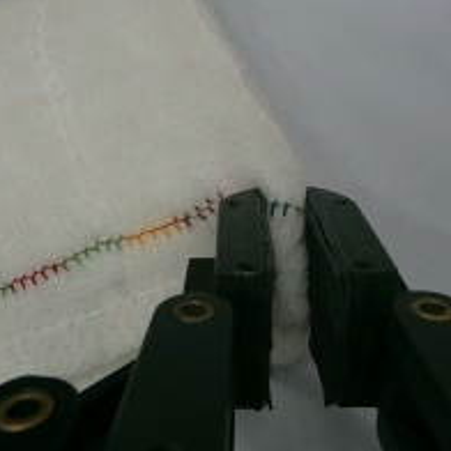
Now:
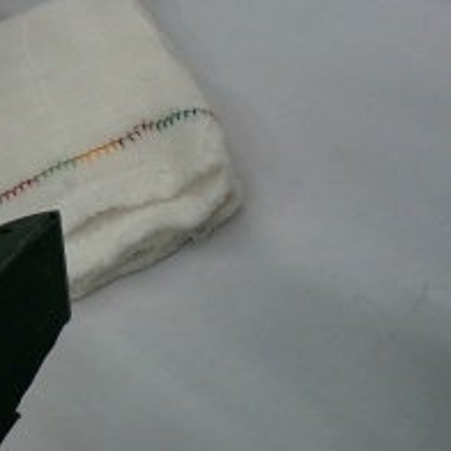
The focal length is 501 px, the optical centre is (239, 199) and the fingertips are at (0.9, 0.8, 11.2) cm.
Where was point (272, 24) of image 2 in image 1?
[380, 49]
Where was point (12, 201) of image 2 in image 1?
[32, 293]
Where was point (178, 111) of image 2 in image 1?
[269, 188]
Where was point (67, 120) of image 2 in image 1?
[108, 176]
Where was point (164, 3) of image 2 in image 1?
out of view
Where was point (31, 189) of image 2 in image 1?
[58, 279]
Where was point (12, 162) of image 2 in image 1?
[29, 230]
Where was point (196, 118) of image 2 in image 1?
[296, 203]
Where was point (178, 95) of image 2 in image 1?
[268, 162]
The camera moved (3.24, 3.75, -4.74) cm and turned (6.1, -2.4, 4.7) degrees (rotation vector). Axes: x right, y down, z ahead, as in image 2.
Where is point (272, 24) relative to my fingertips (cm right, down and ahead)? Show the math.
Match in image 1: (380, 49)
Lens distortion: small
With the camera's turn undone = (380, 49) rotated by (-6.1, 2.4, -4.7) degrees = (388, 92)
Disparity in x = 388 - 272 = 116 px
Pixels from centre = 388 - 239 = 149 px
Depth = (focal length * move right - pixels from centre * move ahead) / disparity = (501 * 3.24 - 149 * (-4.74)) / 116 = (1623.24 - (-706.26)) / 116 = 2329.5 / 116 = 20.1 cm
Right of the camera = (x - centre x) * depth / focal length = (272 - 239) * 20.1 / 501 = 1.3 cm
Down from the camera = (y - centre y) * depth / focal length = (24 - 199) * 20.1 / 501 = -7.0 cm
From the fingertips = (right, down, depth) - fingertips = (1.3, -7.0, 20.1) - (0.9, 0.8, 11.2) = (0.4, -7.8, 8.9) cm
Between the fingers? no
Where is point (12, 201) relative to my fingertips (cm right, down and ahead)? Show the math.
Match in image 1: (32, 293)
Lens distortion: small
With the camera's turn undone = (32, 293) rotated by (-6.1, 2.4, -4.7) degrees = (61, 364)
Disparity in y = 364 - 201 = 163 px
Pixels from centre = 364 - 199 = 165 px
Depth = (focal length * move down - pixels from centre * move ahead) / disparity = (501 * 3.75 - 165 * (-4.74)) / 163 = (1878.75 - (-782.1)) / 163 = 2660.85 / 163 = 16.3 cm
Right of the camera = (x - centre x) * depth / focal length = (12 - 239) * 16.3 / 501 = -7.4 cm
Down from the camera = (y - centre y) * depth / focal length = (201 - 199) * 16.3 / 501 = 0.1 cm
From the fingertips = (right, down, depth) - fingertips = (-7.4, 0.1, 16.3) - (0.9, 0.8, 11.2) = (-8.3, -0.7, 5.1) cm
Between the fingers? no
